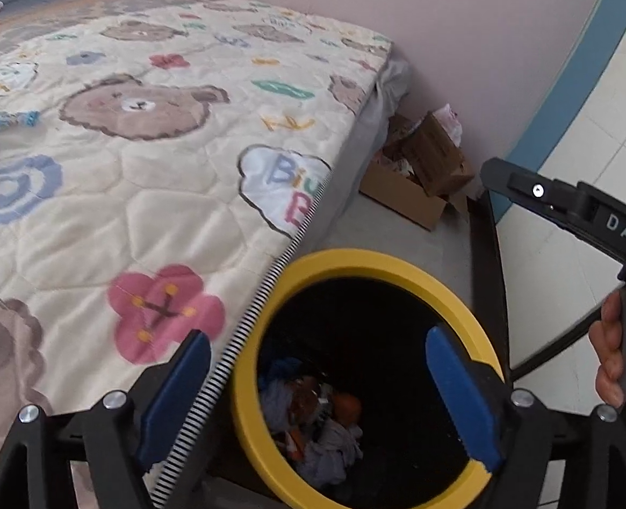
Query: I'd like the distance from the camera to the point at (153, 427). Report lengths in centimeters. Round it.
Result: 7cm
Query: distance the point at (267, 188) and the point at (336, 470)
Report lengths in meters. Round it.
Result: 0.38m
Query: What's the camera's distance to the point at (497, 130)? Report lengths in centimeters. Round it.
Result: 137cm
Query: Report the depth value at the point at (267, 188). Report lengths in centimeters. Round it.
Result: 34cm
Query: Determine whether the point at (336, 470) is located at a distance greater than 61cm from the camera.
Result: No
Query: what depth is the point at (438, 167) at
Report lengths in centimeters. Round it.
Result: 129cm
